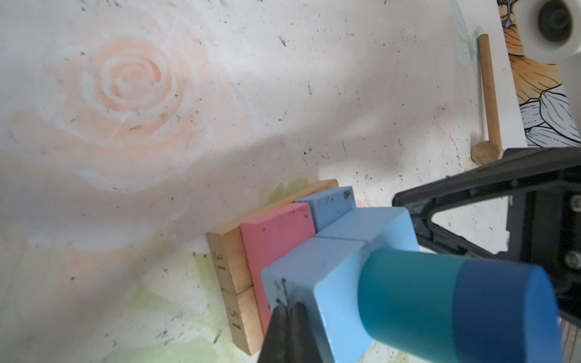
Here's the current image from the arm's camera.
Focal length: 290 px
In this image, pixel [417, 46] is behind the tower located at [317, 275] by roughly 6.9 in.
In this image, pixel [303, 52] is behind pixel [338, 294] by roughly 3.2 in.
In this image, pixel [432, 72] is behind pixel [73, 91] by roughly 7.2 in.
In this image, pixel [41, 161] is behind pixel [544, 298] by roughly 0.9 in.
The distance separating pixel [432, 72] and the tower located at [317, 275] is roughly 10.5 in.
